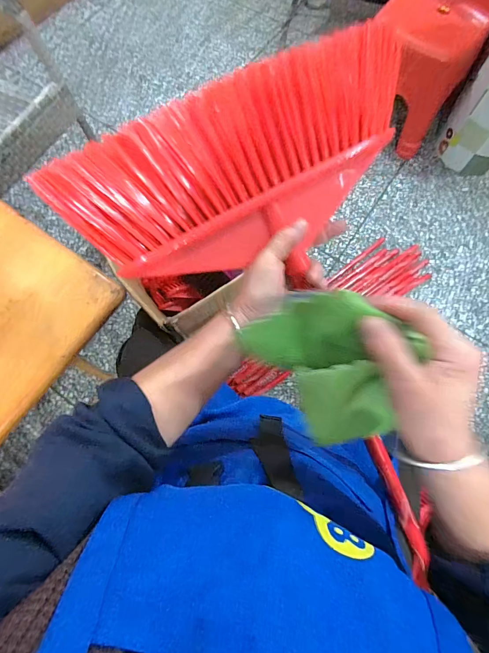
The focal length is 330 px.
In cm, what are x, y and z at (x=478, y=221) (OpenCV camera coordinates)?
(86.5, -38.9, 122.0)

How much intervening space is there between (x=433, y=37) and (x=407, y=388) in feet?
4.669

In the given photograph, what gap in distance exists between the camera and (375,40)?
311 millimetres

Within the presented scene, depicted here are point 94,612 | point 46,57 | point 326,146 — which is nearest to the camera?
point 94,612

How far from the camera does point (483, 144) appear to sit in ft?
3.793

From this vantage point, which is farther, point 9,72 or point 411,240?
point 9,72

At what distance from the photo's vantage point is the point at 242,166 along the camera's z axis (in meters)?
0.301

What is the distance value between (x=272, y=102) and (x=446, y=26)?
50.30 inches

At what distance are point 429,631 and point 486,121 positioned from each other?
1426 mm

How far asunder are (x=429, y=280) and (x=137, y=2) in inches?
76.15

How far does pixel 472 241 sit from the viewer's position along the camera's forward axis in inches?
46.99

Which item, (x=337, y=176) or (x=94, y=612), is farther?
(x=337, y=176)

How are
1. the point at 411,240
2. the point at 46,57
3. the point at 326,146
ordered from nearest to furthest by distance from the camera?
the point at 326,146 < the point at 46,57 < the point at 411,240

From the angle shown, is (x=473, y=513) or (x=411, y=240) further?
(x=411, y=240)

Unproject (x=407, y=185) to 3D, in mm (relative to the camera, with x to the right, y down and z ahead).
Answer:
(629, -544, 1274)

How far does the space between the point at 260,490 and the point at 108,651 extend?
134 mm

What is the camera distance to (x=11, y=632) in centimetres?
14.1

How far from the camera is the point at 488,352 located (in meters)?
1.072

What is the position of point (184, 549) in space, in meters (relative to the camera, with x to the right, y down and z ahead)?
(-0.034, 0.127, 0.189)

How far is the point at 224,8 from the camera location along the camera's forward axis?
5.260ft

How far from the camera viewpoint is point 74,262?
0.444 meters

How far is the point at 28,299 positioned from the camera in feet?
1.431

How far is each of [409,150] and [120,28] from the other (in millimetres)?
1486
